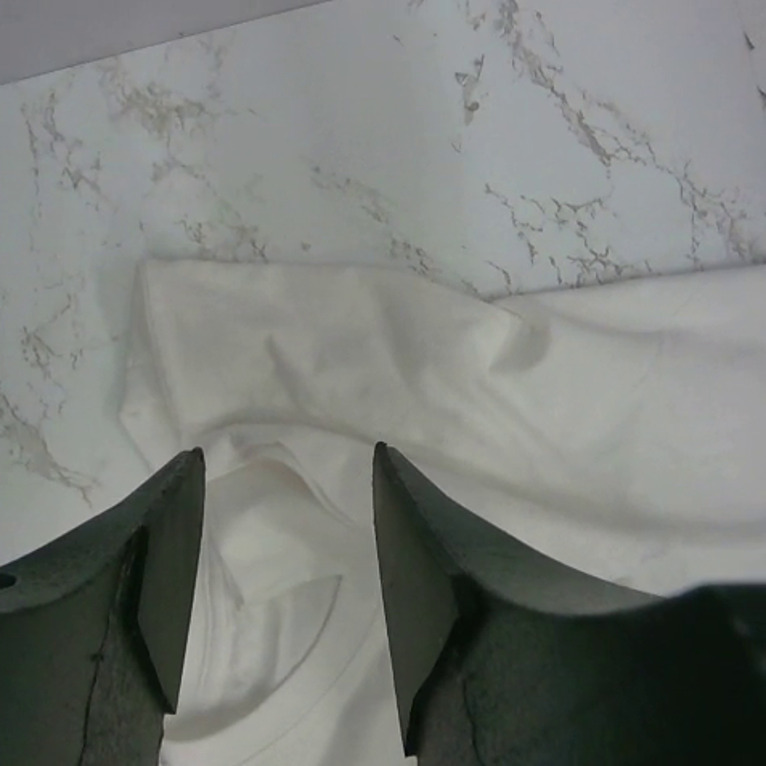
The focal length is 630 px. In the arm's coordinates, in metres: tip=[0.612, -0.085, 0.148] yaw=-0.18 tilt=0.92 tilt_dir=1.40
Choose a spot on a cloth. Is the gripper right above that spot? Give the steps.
Cloth: at (614, 421)
Spot straight below the gripper: (292, 436)
Error right in the picture ≈ 0.143 m
Error up in the picture ≈ 0.005 m
Picture right, in the arm's axes = (cos(yaw), sin(yaw)) = (cos(-0.18), sin(-0.18)) = (0.984, -0.179)
Picture up, in the arm's axes = (-sin(yaw), cos(yaw)) = (0.179, 0.984)
Move = error right × picture right + error up × picture up = 0.143 × (0.984, -0.179) + 0.005 × (0.179, 0.984) = (0.142, -0.021) m
Goal = tip + move = (0.612, -0.085) + (0.142, -0.021) = (0.754, -0.106) m
Length of the move = √(0.142² + (-0.021)²) = 0.144 m
Lined up (within 0.02 m)? 0.144 ≥ 0.02, so no
